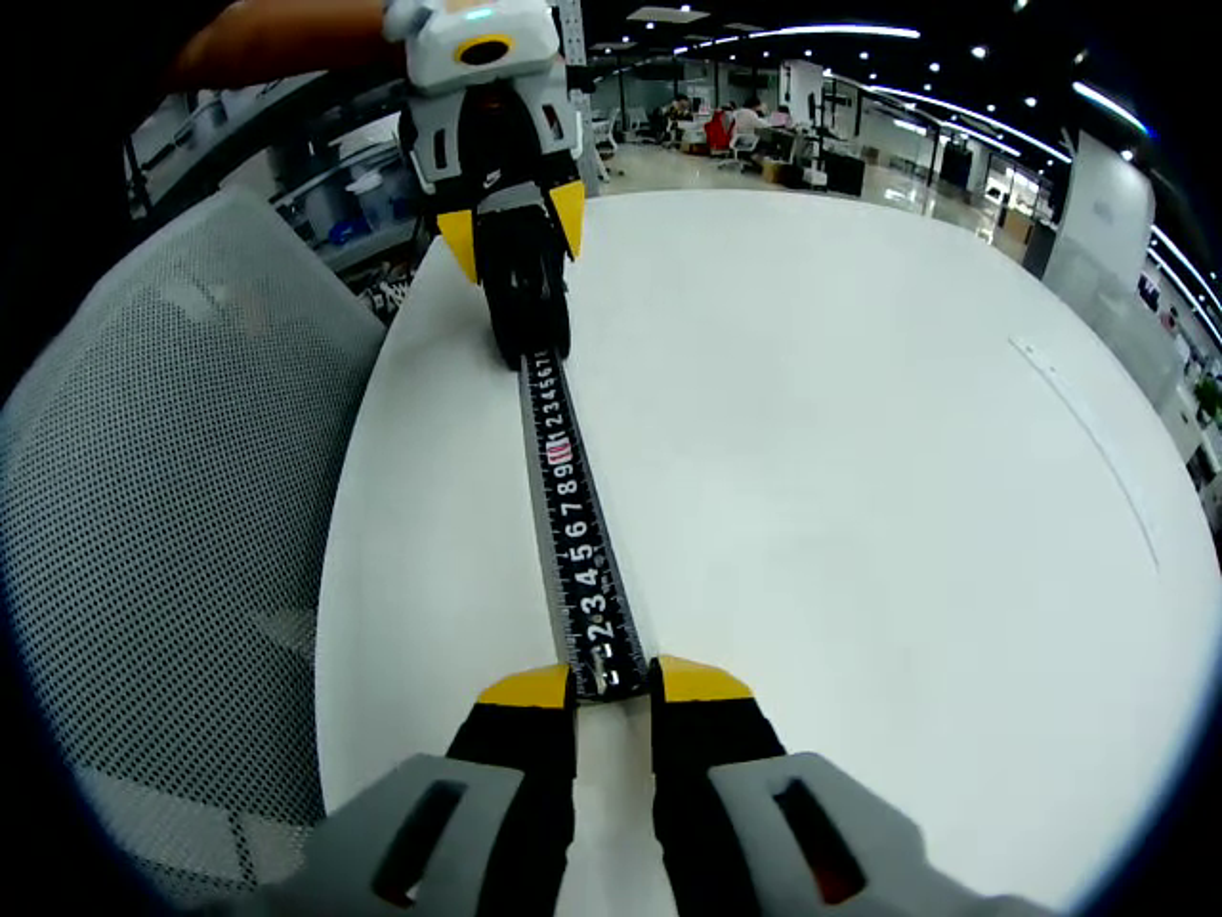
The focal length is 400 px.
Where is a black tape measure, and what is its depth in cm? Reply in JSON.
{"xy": [608, 663], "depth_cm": 11.3}
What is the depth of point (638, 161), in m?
3.80
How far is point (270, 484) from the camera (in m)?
0.17
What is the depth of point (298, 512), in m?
0.18
